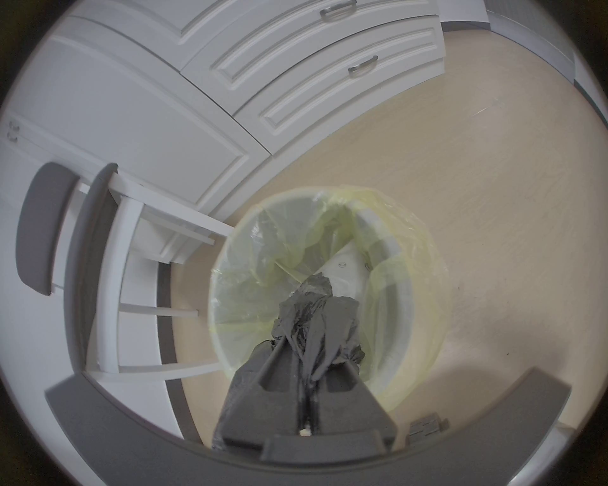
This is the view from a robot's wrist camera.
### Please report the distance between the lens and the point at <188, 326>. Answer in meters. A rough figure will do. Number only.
0.64

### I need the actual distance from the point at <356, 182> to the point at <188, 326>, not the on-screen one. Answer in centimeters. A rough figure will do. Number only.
93

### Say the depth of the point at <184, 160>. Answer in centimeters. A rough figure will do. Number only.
40

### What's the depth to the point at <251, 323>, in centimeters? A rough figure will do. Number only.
21

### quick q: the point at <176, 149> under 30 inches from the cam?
yes

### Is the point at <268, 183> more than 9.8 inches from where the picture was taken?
yes

